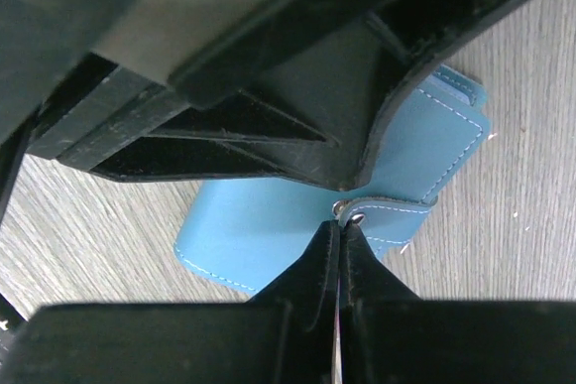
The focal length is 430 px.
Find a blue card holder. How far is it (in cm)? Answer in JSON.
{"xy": [254, 218], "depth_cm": 14.9}
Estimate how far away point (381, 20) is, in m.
0.051
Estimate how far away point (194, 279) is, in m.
0.190
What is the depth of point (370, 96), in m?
0.084
